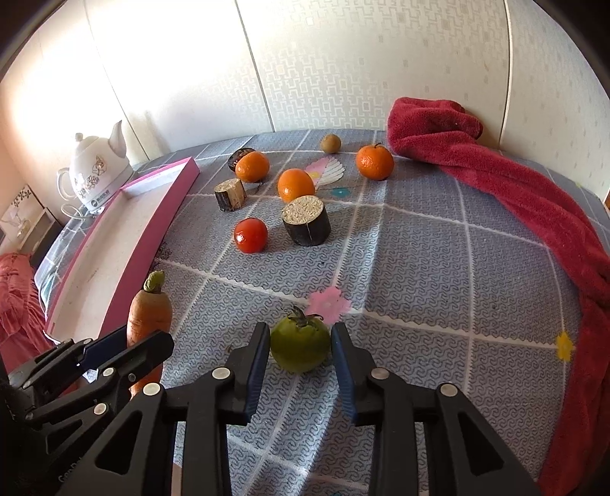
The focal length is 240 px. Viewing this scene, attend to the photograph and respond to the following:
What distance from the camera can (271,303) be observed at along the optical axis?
163 millimetres

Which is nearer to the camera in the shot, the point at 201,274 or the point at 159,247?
the point at 201,274

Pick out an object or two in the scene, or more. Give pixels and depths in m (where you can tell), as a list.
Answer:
- red towel (515,191)
- green tomato (300,343): 0.116 m
- small brown fruit (330,143): 0.258 m

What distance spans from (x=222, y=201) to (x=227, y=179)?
7.5 cm

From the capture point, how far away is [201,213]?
25.0 cm

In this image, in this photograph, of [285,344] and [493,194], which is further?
[493,194]

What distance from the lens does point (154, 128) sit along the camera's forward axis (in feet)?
1.318

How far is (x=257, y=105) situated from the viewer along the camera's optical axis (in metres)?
0.328

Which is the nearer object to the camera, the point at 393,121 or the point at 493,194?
the point at 493,194

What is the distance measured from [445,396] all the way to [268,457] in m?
0.102

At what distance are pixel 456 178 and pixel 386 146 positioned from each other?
104mm

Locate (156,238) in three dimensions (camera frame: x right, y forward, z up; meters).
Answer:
(-0.160, 0.225, 0.032)

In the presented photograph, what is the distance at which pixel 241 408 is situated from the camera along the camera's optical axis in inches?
2.60

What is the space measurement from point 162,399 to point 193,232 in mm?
201

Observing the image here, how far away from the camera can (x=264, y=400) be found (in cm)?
12.3

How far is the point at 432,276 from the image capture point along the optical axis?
5.85 inches

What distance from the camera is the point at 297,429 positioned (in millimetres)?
110

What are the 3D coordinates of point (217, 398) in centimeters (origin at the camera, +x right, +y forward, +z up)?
(-2.8, 6.7, -4.4)
